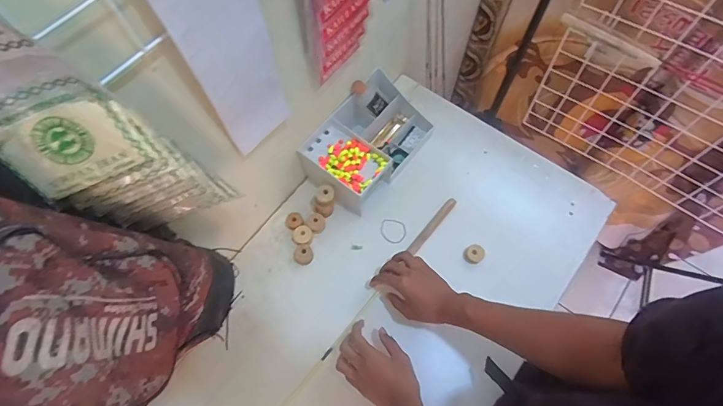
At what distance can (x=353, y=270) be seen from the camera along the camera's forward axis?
702 mm

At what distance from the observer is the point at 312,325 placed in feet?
2.231

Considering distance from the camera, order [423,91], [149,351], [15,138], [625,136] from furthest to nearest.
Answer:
[625,136] → [423,91] → [149,351] → [15,138]

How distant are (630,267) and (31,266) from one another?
1.539m

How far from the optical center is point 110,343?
1.058 ft

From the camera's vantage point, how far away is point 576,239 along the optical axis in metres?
0.720

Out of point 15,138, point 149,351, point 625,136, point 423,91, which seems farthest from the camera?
point 625,136

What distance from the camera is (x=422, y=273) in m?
0.609

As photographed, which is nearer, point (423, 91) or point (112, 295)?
point (112, 295)

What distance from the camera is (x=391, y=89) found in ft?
2.482

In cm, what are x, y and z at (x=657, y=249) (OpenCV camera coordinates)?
(91.9, 14.4, 122.6)

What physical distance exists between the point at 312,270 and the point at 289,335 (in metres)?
0.115

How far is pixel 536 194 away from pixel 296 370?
1.783 feet

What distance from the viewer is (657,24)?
0.783 meters

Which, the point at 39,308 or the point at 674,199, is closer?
the point at 39,308

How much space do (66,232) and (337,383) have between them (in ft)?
1.500

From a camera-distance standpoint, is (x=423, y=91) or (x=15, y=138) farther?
(x=423, y=91)

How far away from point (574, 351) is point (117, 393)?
16.91 inches

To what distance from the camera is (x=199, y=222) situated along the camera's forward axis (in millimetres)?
575

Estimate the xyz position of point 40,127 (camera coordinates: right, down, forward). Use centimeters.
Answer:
(-23.4, -5.5, 28.8)

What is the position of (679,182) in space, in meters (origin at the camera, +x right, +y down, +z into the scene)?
(0.740, -0.048, 0.919)

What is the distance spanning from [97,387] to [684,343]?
0.436 metres

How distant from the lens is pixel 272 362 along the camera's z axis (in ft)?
2.166
